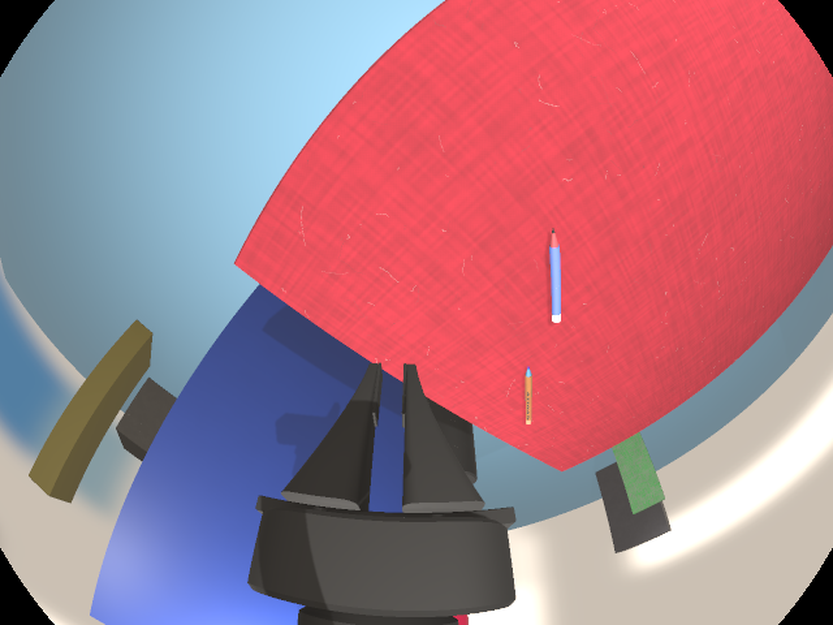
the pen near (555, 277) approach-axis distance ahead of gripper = 8.9 centimetres.
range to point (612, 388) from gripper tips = 31.1 centimetres.
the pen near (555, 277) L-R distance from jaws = Right: 12.0 centimetres.
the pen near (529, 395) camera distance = 30.0 centimetres.
